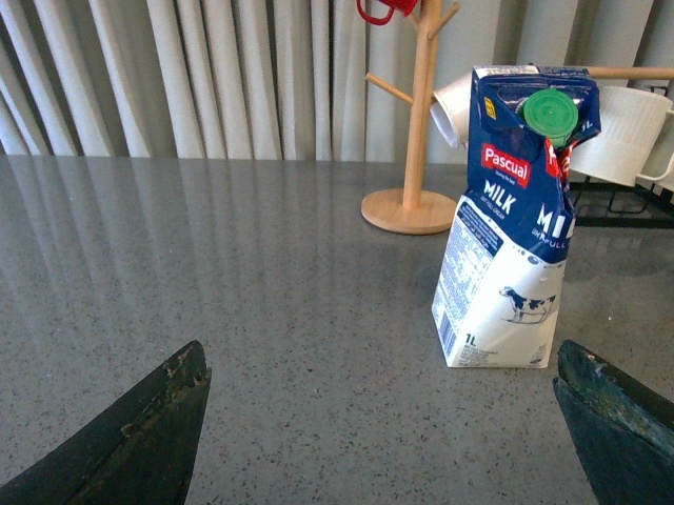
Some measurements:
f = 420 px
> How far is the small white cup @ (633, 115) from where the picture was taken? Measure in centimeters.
45.4
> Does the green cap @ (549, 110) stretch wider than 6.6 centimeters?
nope
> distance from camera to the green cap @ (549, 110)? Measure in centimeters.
23.0
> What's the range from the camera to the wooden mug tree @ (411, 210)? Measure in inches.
21.1
